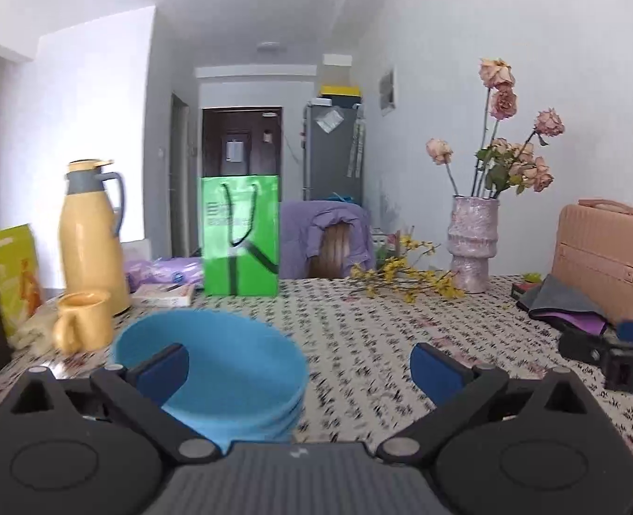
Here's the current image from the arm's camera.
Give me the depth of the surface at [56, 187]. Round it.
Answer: around 2.52 meters
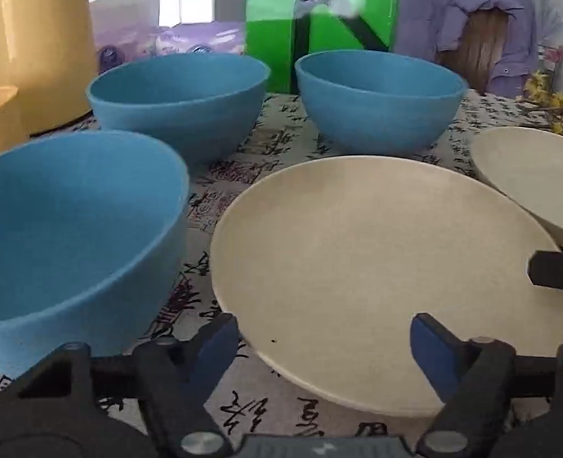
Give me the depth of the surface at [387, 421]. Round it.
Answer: around 0.16 meters
